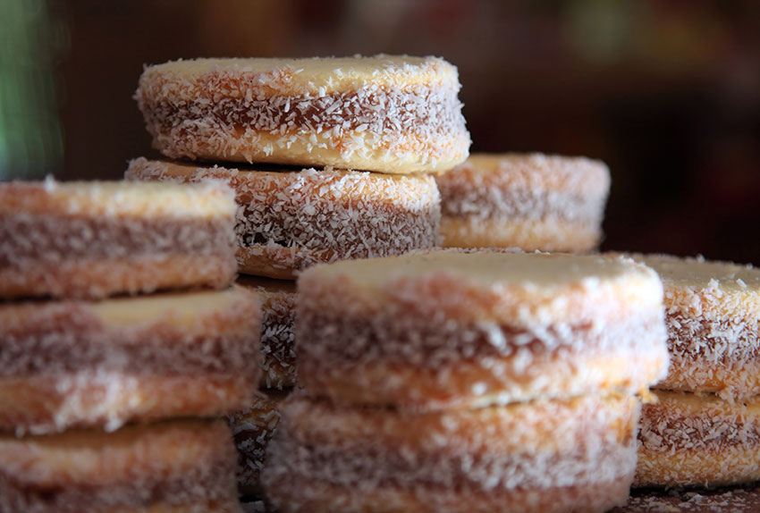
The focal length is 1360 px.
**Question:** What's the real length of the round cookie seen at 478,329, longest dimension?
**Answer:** 5.4 cm

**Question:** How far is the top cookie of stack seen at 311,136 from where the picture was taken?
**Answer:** 23.2 cm

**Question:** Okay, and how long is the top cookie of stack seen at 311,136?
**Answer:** 5.4 cm

